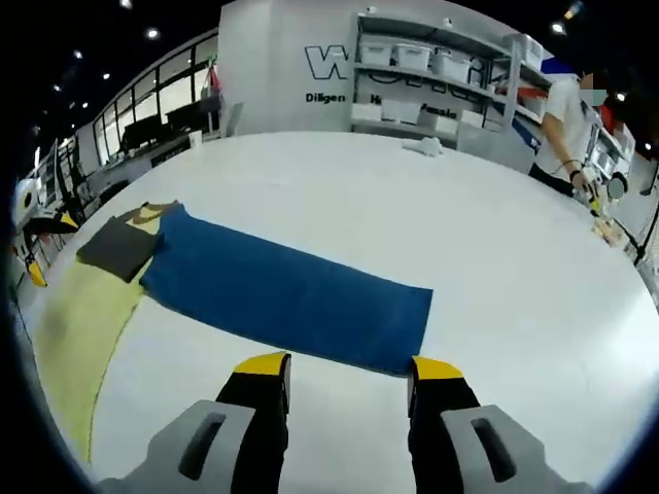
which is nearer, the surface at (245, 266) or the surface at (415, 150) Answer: the surface at (245, 266)
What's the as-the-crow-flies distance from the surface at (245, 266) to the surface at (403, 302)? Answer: 160 mm
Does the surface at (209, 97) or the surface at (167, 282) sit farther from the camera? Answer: the surface at (209, 97)
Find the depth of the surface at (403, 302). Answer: 186 mm
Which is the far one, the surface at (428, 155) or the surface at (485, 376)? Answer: the surface at (428, 155)
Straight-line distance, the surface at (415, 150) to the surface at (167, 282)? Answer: 743 mm
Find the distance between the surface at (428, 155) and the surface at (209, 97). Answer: 2539 mm
